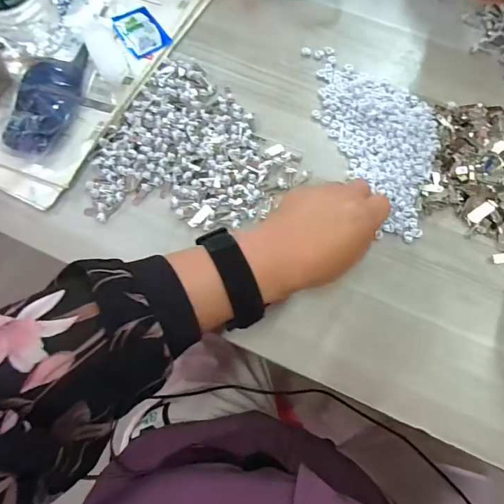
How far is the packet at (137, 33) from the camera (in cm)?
44.8
